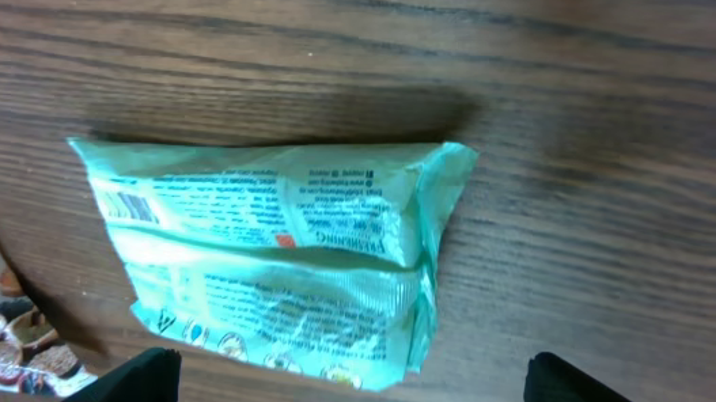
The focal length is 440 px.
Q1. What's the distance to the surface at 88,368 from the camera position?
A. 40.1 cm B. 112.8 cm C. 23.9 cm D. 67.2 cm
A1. C

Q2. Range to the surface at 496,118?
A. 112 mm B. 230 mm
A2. A

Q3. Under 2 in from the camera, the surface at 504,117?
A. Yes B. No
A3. B

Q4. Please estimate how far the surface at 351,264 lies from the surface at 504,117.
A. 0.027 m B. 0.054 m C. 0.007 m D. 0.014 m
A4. B

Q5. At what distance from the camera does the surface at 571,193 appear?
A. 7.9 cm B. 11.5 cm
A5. B

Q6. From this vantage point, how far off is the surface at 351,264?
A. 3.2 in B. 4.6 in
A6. B

